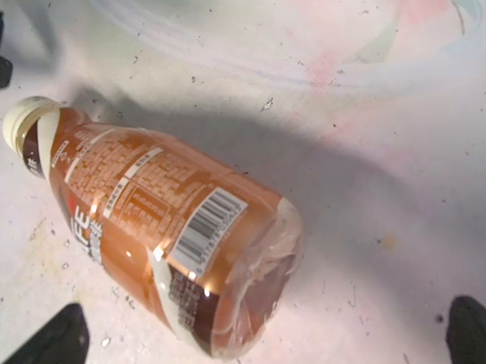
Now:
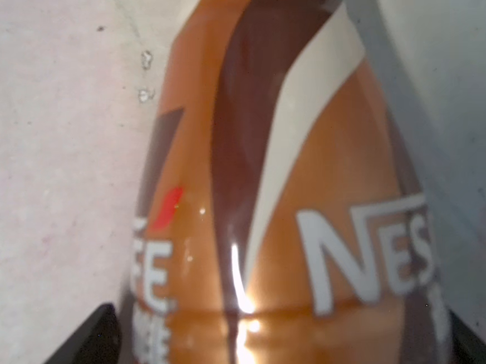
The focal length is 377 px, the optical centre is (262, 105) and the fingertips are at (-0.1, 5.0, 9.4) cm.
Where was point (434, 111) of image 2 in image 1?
[254, 46]
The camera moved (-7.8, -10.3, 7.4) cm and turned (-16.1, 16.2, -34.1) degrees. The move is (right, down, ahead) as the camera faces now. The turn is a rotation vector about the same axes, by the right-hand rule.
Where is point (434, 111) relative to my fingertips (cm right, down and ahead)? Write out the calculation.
In image 1: (254, 46)
Lens distortion: small
Without the rotation = (254, 46) rotated by (16.1, -16.2, 34.1) degrees = (218, -96)
Disparity in x = 218 − 434 = -216 px
Pixels from centre = 218 − 262 = -44 px
Depth = (focal length × move right − pixels from centre × move ahead) / disparity = (377 × (-7.8) − (-44) × 7.4) / (-216) = (-2940.6 − (-325.6)) / (-216) = -2615 / (-216) = 12.1 cm
Right of the camera = (x − centre x) × depth / focal length = (434 − 262) × 12.1 / 377 = 5.5 cm
Down from the camera = (y − centre y) × depth / focal length = (111 − 105) × 12.1 / 377 = 0.2 cm
From the fingertips = (right, down, depth) − fingertips = (5.5, 0.2, 12.1) − (-0.1, 5.0, 9.4) = (5.6, -4.8, 2.7) cm
Is that point where the fingertips would close? no
